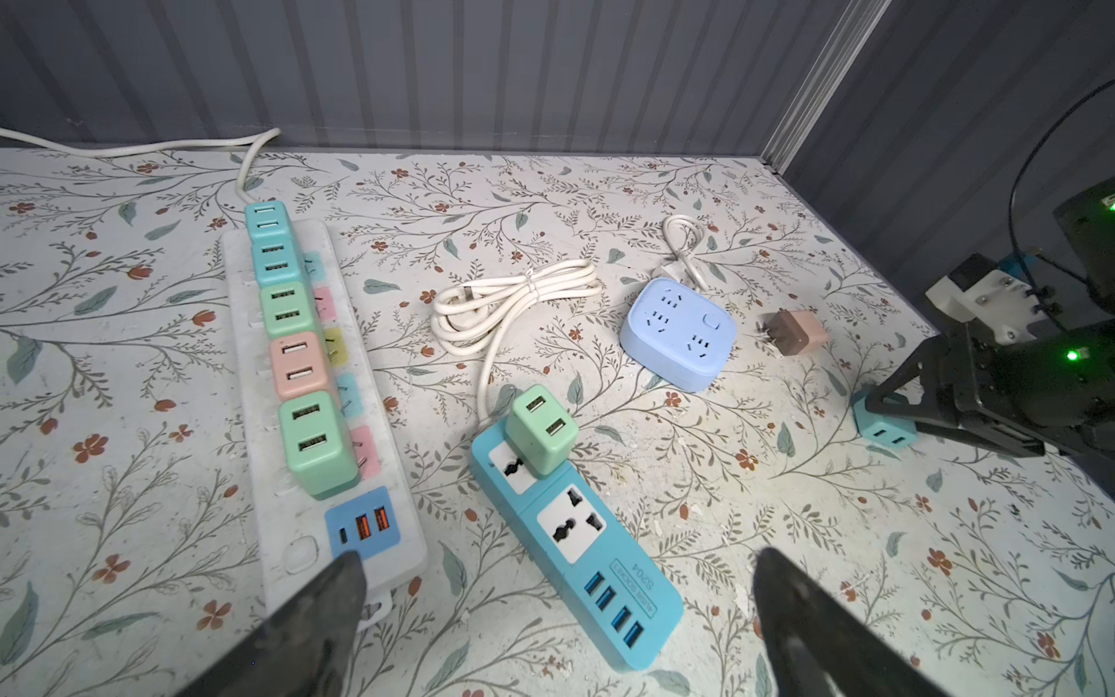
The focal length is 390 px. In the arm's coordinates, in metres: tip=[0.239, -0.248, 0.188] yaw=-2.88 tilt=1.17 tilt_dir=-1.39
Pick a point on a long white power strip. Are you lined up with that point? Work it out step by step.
Long white power strip: pixel (296, 550)
Where the gripper would land, going straight down: (496, 649)
Error right in the picture ~ -0.113 m
Error up in the picture ~ 0.037 m
Picture right, in the arm's axes = (cos(yaw), sin(yaw)) = (cos(-2.88), sin(-2.88)) = (-0.966, -0.259)
Picture up, in the arm's axes = (-sin(yaw), cos(yaw)) = (0.259, -0.966)
Move = error right * picture right + error up * picture up = -0.113 * (-0.966, -0.259) + 0.037 * (0.259, -0.966) = (0.119, -0.006) m
Target = tip + move = (0.239, -0.248) + (0.119, -0.006) = (0.358, -0.254) m
Length of the move = sqrt(0.119**2 + (-0.006)**2) = 0.119 m
Lined up (within 0.02 m)? 0.119 >= 0.02, so no
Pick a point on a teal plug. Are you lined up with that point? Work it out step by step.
Teal plug: pixel (543, 429)
Where the gripper would land, going straight down: (496, 649)
Error right in the picture ~ 0.013 m
Error up in the picture ~ 0.093 m
Picture right, in the arm's axes = (cos(yaw), sin(yaw)) = (cos(-2.88), sin(-2.88)) = (-0.966, -0.259)
Picture up, in the arm's axes = (-sin(yaw), cos(yaw)) = (0.259, -0.966)
Move = error right * picture right + error up * picture up = 0.013 * (-0.966, -0.259) + 0.093 * (0.259, -0.966) = (0.012, -0.093) m
Target = tip + move = (0.239, -0.248) + (0.012, -0.093) = (0.251, -0.341) m
Length of the move = sqrt(0.012**2 + (-0.093)**2) = 0.094 m
Lined up (within 0.02 m)? 0.094 >= 0.02, so no
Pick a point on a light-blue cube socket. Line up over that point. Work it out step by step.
Light-blue cube socket: pixel (679, 332)
Where the gripper would land, going straight down: (496, 649)
Error right in the picture ~ 0.147 m
Error up in the picture ~ 0.223 m
Picture right, in the arm's axes = (cos(yaw), sin(yaw)) = (cos(-2.88), sin(-2.88)) = (-0.966, -0.259)
Picture up, in the arm's axes = (-sin(yaw), cos(yaw)) = (0.259, -0.966)
Move = error right * picture right + error up * picture up = 0.147 * (-0.966, -0.259) + 0.223 * (0.259, -0.966) = (-0.084, -0.253) m
Target = tip + move = (0.239, -0.248) + (-0.084, -0.253) = (0.155, -0.501) m
Length of the move = sqrt((-0.084)**2 + (-0.253)**2) = 0.267 m
Lined up before moving (within 0.02 m)? 0.267 >= 0.02, so no
